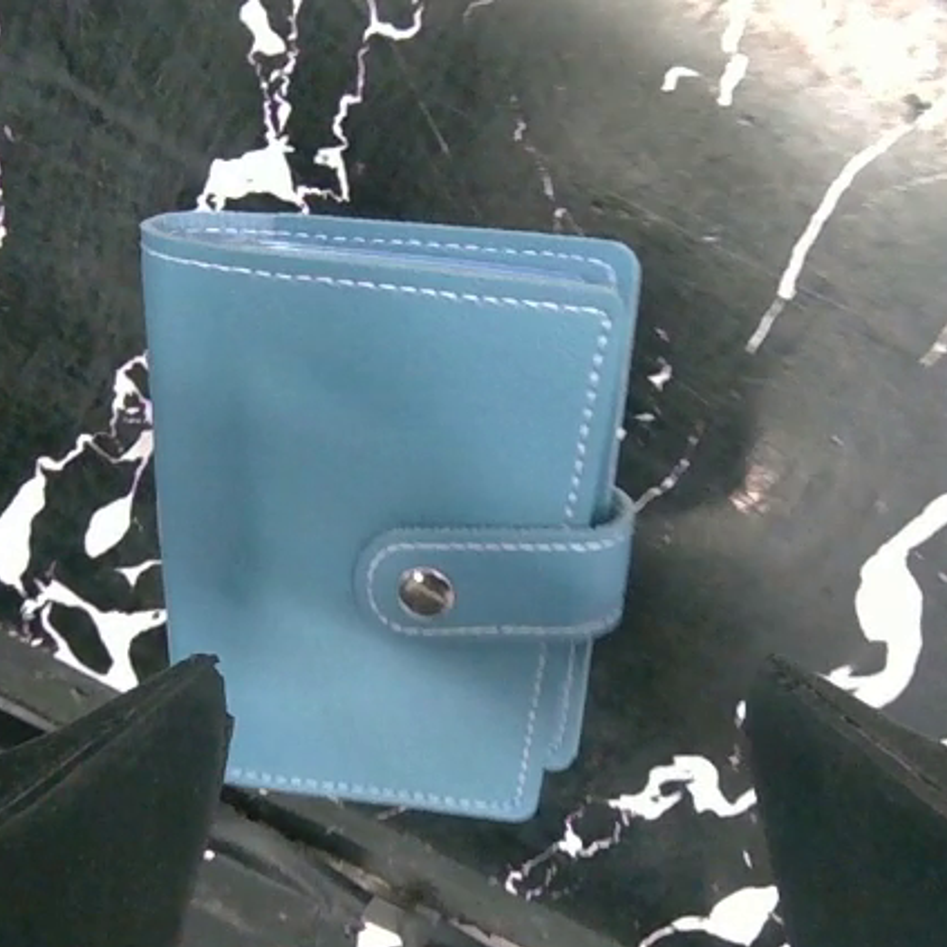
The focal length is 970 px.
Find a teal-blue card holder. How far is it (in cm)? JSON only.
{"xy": [392, 359], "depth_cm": 14.8}
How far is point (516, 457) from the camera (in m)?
0.155
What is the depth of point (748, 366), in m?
0.165
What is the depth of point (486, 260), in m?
0.148
